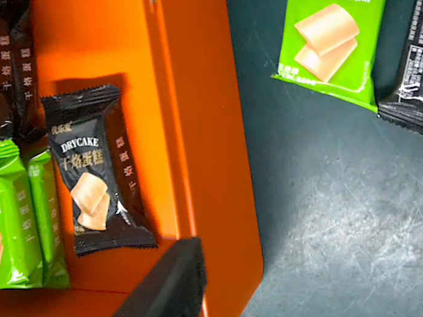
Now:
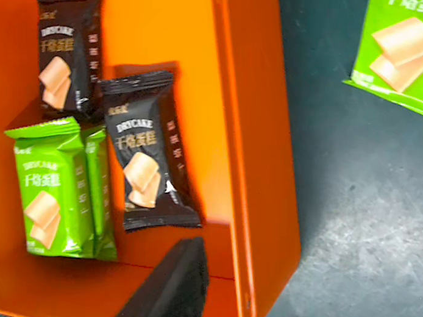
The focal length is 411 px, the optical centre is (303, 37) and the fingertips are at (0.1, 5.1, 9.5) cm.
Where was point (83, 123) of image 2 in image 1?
[20, 144]
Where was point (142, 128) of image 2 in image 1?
[87, 147]
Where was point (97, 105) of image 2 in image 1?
[33, 124]
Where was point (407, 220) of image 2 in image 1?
[348, 211]
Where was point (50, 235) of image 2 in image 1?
out of view
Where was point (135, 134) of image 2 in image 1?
[80, 153]
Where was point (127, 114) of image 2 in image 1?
[71, 133]
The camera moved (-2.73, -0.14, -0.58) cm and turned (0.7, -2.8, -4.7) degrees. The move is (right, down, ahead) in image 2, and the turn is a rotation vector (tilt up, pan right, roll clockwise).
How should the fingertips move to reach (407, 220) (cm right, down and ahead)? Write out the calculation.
Match in image 1: (348, 211)
Lens distortion: small
Without the rotation = (348, 211) rotated by (-0.7, 2.8, 4.7) degrees = (354, 222)
Disparity in x = 354 - 407 = -53 px
Pixels from centre = 354 - 303 = 51 px
Depth = (focal length · move right - pixels from centre · move ahead) / disparity = (411 · (-2.73) - 51 · (-0.58)) / (-53) = (-1122.03 - (-29.58)) / (-53) = -1092.45 / (-53) = 20.6 cm
Right of the camera ≈ 5.2 cm
Down from the camera ≈ 8.6 cm
From the fingertips = (right, down, depth) - fingertips = (5.2, 8.6, 20.6) - (0.1, 5.1, 9.5) = (5.1, 3.5, 11.1) cm
Between the fingers? no
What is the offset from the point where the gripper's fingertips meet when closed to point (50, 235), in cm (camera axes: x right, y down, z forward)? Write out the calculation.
Match in image 1: out of view, so can't triangulate
Depth ≈ 25.3 cm
Right of the camera ≈ -15.6 cm
Down from the camera ≈ 11.4 cm
From the fingertips = (right, down, depth) - fingertips = (-15.6, 11.4, 25.3) - (0.1, 5.1, 9.5) = (-15.7, 6.3, 15.8) cm
Between the fingers? no
